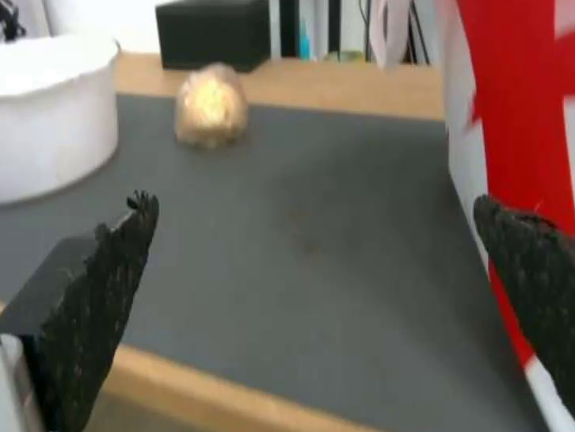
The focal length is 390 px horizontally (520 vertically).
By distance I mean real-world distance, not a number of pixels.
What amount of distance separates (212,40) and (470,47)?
628 mm

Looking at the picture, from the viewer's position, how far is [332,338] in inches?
10.51

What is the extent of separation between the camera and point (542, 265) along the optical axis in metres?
0.096

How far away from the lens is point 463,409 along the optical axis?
0.224 meters

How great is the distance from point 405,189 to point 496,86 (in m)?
0.218

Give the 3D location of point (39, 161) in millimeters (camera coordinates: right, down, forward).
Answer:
(-249, -41, 385)

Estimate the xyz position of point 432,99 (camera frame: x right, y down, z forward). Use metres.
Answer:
(0.228, -0.138, 0.607)

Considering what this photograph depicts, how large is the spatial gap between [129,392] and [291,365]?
0.112 metres

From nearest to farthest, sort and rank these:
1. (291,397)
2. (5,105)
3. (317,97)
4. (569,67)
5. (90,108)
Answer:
(569,67) < (291,397) < (5,105) < (90,108) < (317,97)

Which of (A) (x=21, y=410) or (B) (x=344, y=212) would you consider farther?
(B) (x=344, y=212)

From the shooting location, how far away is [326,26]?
144.7 centimetres

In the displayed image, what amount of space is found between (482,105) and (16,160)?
0.409m

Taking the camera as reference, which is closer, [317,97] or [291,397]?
[291,397]

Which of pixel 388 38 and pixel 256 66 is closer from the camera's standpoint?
pixel 388 38

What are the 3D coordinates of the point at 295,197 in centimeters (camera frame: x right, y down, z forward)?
(0.9, -1.4, 40.1)

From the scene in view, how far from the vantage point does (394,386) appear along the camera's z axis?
0.237 meters

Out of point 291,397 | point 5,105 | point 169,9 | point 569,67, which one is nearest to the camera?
point 569,67

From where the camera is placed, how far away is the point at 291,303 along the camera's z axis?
29.3 cm

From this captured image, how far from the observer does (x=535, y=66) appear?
0.168 metres

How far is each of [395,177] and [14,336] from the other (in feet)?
1.293

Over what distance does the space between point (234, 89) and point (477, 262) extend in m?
0.312

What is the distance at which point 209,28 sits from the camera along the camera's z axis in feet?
2.430

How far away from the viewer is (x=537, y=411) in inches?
8.67
